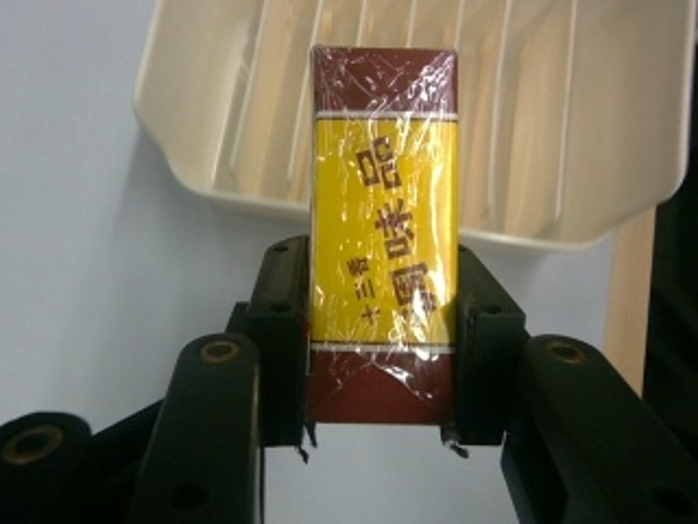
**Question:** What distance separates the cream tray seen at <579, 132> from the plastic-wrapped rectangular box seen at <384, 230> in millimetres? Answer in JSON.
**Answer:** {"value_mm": 245}

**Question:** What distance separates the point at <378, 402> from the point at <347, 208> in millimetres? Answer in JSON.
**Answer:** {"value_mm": 35}

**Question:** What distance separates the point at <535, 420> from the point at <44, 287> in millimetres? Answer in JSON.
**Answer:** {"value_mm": 296}

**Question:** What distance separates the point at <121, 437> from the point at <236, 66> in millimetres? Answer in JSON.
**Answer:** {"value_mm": 274}

